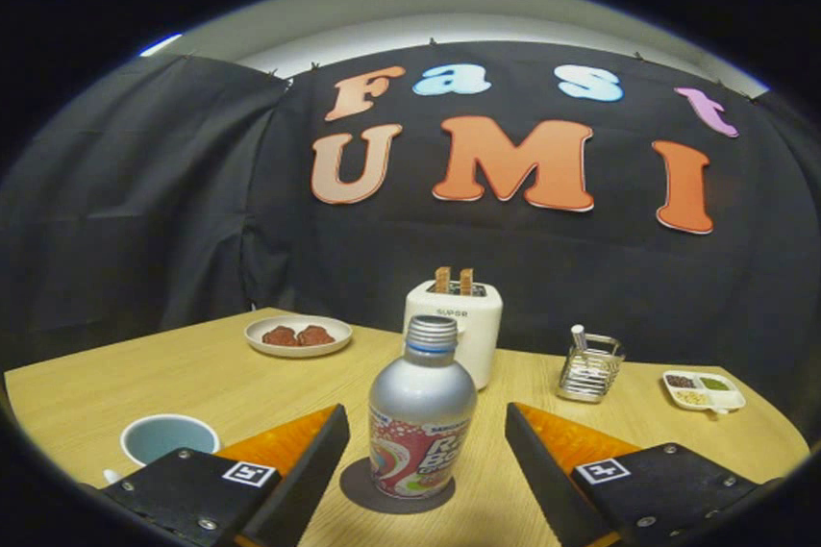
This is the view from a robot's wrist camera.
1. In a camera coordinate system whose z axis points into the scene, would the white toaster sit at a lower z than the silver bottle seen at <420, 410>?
No.
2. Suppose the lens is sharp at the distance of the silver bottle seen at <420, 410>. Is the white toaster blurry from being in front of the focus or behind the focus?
Behind the focus.
